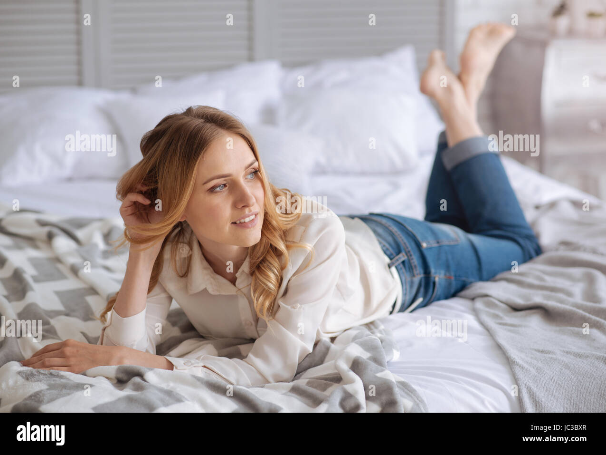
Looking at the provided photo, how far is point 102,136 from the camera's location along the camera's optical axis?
225 centimetres

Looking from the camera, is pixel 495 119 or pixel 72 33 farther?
pixel 495 119

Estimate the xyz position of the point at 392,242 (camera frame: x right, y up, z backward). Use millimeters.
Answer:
(207, -34, -1351)

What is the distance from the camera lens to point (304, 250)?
1.06 meters

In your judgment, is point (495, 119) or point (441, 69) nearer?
point (441, 69)

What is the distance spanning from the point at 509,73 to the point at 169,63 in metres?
1.75

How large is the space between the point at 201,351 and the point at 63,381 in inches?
10.0

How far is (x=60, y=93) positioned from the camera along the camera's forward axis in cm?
240

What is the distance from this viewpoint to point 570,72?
9.11 ft

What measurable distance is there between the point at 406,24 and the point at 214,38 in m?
0.96

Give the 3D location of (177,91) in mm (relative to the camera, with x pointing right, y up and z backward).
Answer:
(-545, 589, -2549)

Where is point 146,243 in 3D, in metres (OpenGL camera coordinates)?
(-0.28, -0.03, -1.05)

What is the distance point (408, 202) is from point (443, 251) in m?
0.65

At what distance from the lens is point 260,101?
256 cm

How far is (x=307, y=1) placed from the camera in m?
2.84

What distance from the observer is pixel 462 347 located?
115 centimetres

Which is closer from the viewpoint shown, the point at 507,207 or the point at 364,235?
the point at 364,235

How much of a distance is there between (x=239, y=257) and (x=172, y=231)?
157mm

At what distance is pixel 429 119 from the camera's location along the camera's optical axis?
2630mm

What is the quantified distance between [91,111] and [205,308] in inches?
58.1

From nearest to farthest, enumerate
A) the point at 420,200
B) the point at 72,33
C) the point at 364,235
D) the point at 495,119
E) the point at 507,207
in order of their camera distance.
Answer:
the point at 364,235
the point at 507,207
the point at 420,200
the point at 72,33
the point at 495,119

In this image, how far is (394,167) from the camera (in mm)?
2347

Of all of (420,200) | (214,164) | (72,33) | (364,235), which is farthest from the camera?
(72,33)
